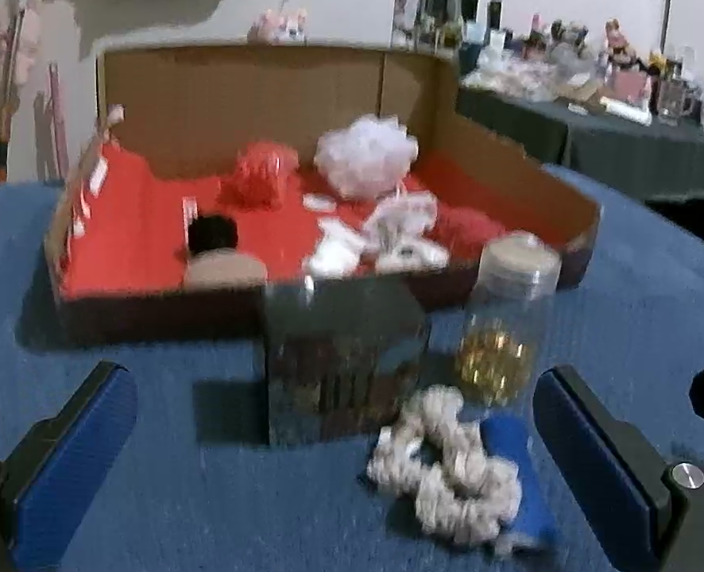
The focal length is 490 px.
Please report the distance between the lens and the spot at pixel (72, 84). Reply in plain English.

From the viewpoint of this photo, the spot at pixel (72, 84) is 106.5 cm away.

distance from camera to the spot at pixel (126, 520)? Reply in plain English.

The range from the camera to the spot at pixel (126, 520) is 16.3 cm.

Is the spot at pixel (672, 312) farther from the camera than the spot at pixel (183, 365)?

Yes

